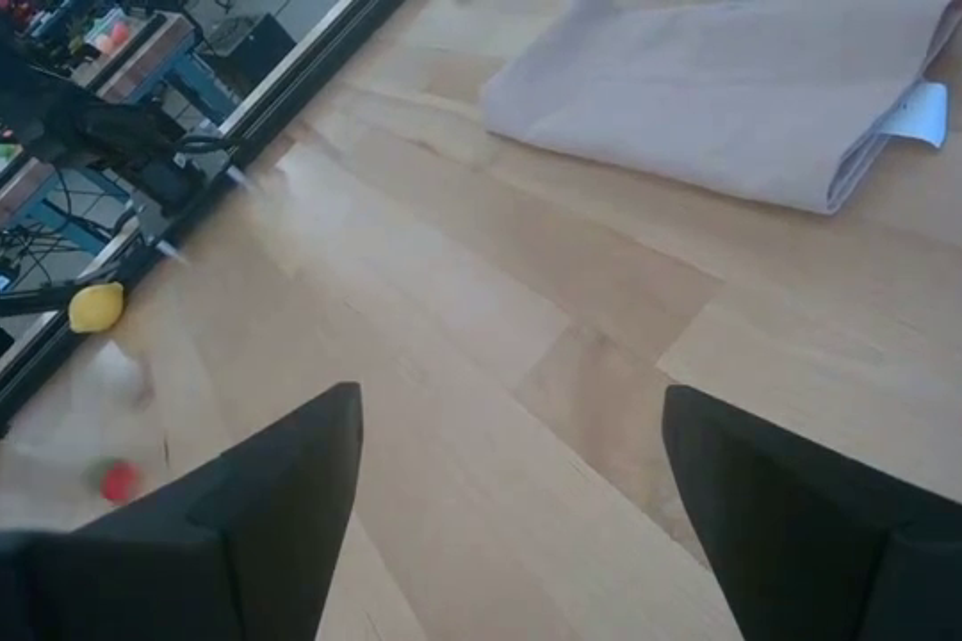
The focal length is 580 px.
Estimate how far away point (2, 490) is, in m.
0.528
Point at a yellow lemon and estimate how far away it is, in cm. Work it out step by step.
Position in the image: (97, 308)
Edge pixels: (96, 285), (96, 332)
Span in pixels = 332 − 285 = 47 px
Real span ≈ 4.7 cm
Distance from the camera = focal length × real span / span in pixels = 580 × 4.7 / 47 = 58.0 cm
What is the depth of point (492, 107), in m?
0.378
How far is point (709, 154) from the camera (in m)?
0.270
